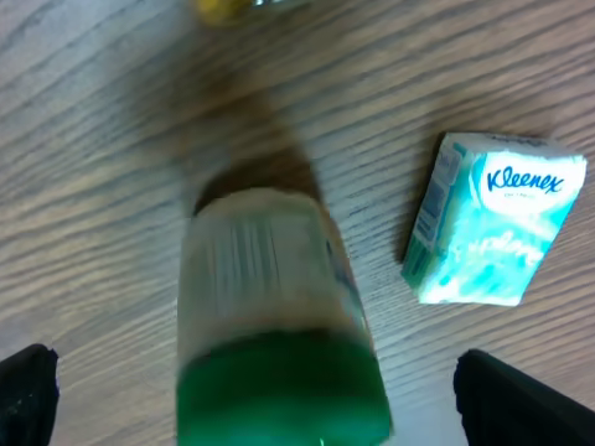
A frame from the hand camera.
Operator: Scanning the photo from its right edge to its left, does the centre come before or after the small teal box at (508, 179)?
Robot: After
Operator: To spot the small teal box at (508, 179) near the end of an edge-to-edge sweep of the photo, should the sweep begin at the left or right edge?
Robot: Left
